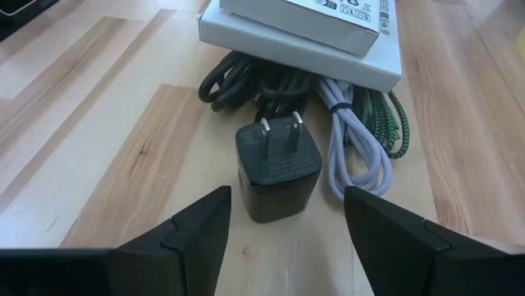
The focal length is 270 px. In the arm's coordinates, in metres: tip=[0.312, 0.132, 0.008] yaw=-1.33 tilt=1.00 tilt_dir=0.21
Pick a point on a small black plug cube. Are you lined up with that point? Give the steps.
Small black plug cube: at (277, 168)
Going straight down, the gripper lands at: (289, 194)
Offset right in the image: about -0.006 m
Offset up in the image: about 0.007 m
Image right, in the arm's axes = (cos(yaw), sin(yaw)) = (cos(-1.33), sin(-1.33)) = (0.238, -0.971)
Image up, in the arm's axes = (-sin(yaw), cos(yaw)) = (0.971, 0.238)
Move = offset right * image right + offset up * image up = -0.006 * (0.238, -0.971) + 0.007 * (0.971, 0.238) = (0.005, 0.007) m
Goal = tip + move = (0.312, 0.132) + (0.005, 0.007) = (0.317, 0.139) m
Length of the move = sqrt(0.005^2 + 0.007^2) = 0.009 m
Lined up (within 0.02 m)? 0.009 < 0.02, so yes
